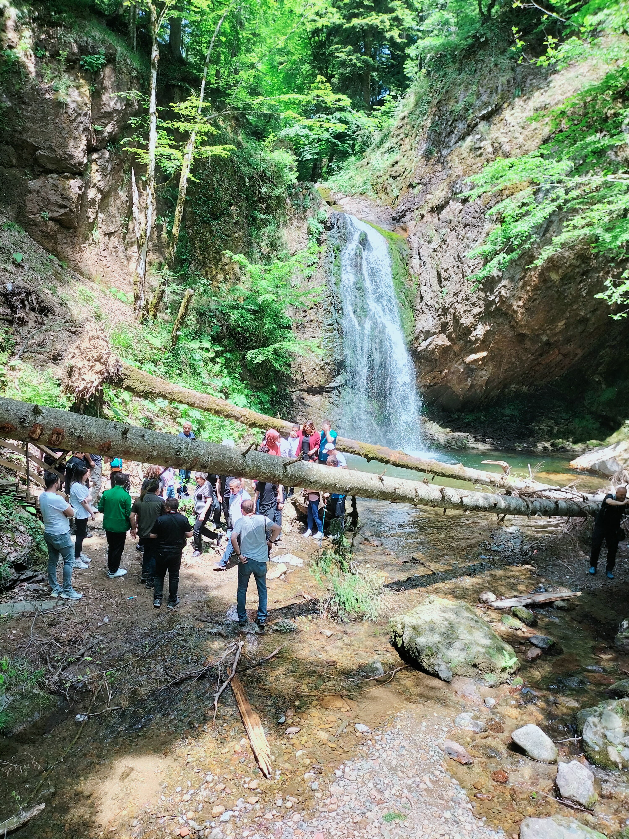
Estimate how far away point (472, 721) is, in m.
3.69
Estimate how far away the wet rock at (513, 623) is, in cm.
534.8
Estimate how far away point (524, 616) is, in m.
5.52
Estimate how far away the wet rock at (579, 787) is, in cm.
297.7
